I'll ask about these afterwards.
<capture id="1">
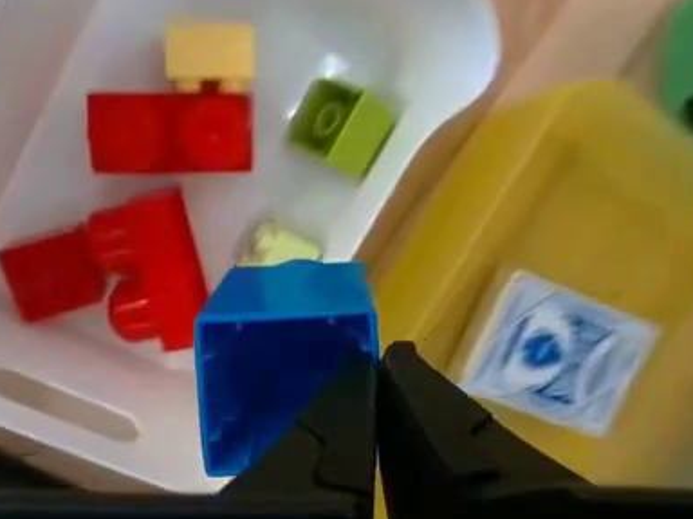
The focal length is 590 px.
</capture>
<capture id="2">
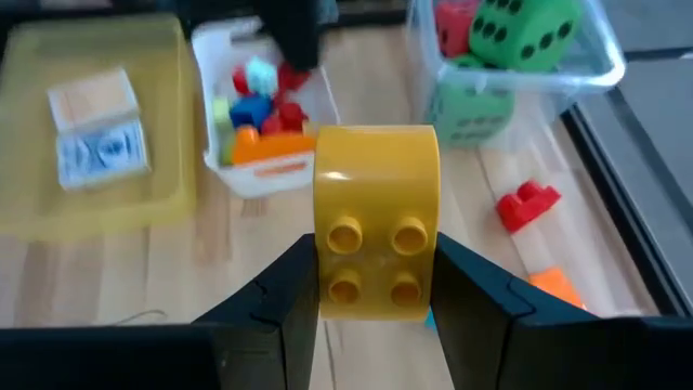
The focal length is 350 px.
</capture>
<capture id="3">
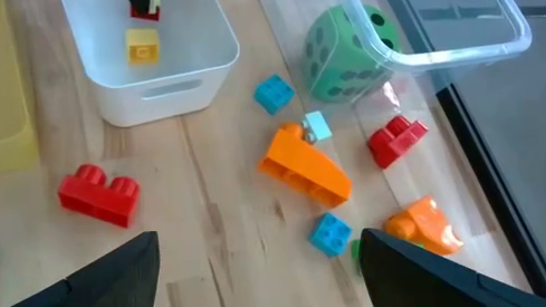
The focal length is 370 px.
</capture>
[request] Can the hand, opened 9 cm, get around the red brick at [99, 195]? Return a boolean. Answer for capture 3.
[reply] true
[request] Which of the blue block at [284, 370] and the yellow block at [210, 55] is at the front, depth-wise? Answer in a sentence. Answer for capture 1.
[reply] When the blue block at [284, 370] and the yellow block at [210, 55] are compared by distance to the camera, the closer is the blue block.
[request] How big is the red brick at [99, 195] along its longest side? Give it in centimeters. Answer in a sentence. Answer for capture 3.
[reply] At full length, the red brick at [99, 195] measures close to 6.4 cm.
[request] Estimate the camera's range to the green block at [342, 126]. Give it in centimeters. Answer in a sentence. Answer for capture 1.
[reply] The green block at [342, 126] is at a depth of 23.0 cm.
